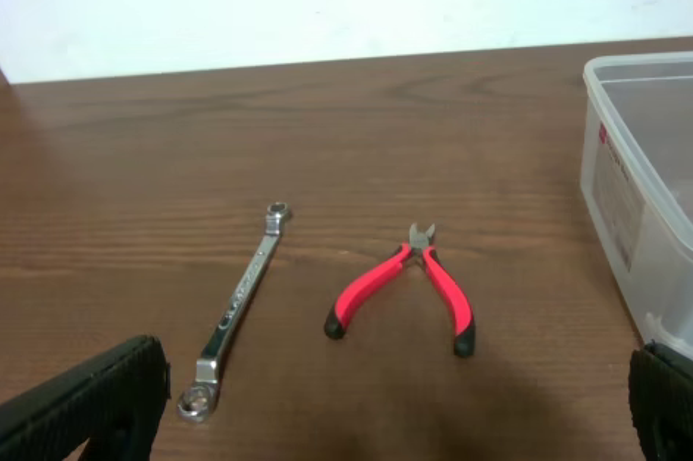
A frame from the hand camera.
If I pad the canvas so the wrench near (x=198, y=397) ends up centred, which side needs no padding, right or left?
right
A cursor meant for the wrench near (x=198, y=397) was placed on the red pliers near (x=369, y=284) by mistake. Which direction, as seen in this photo, corrects it: left or right?
left
Trimming the image upward from its lower edge, which of the wrench near (x=198, y=397) or the red pliers near (x=369, y=284) is the first to be trimmed off?
the wrench
